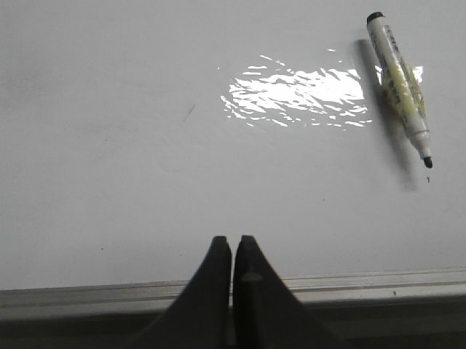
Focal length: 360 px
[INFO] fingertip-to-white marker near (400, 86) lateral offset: 13 centimeters right
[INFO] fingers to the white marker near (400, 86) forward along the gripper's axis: 17 centimeters
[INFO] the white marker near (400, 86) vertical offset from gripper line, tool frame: 3 centimeters up
